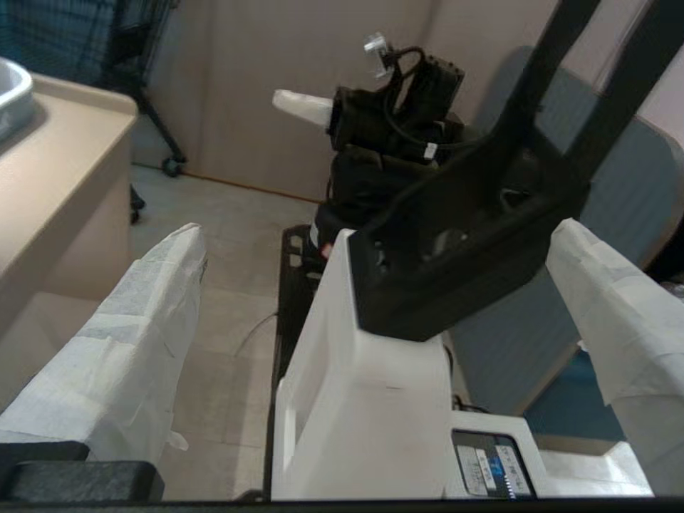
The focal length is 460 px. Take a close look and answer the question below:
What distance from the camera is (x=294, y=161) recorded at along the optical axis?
6.922 ft

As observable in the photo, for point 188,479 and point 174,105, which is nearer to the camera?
point 188,479

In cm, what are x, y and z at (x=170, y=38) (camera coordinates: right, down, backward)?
(-66.4, -84.6, -179.9)

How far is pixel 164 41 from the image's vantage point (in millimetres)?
1802

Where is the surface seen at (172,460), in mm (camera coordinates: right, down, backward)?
(-448, 539, -1209)

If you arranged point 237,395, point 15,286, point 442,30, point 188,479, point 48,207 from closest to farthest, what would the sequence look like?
1. point 15,286
2. point 48,207
3. point 188,479
4. point 237,395
5. point 442,30

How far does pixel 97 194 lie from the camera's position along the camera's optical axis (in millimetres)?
743

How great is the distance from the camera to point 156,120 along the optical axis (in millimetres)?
1974

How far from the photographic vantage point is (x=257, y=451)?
1.314m

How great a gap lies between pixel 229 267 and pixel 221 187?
0.542 meters

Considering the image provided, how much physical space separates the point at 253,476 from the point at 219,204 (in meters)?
1.216

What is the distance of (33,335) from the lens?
773mm

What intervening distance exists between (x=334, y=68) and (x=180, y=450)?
147.0cm

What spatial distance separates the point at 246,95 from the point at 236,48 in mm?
187

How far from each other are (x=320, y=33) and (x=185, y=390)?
4.483 feet

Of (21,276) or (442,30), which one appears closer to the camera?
(21,276)

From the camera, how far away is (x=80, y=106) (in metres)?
0.840

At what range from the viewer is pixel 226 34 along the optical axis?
178.8 cm

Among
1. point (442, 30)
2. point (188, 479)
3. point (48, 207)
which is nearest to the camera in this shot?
point (48, 207)

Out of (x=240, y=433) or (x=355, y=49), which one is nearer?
(x=240, y=433)

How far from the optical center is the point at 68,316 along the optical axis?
1080mm

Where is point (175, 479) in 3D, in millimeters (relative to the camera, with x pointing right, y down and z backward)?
(-428, 575, -1178)

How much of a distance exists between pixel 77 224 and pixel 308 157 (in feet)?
4.914
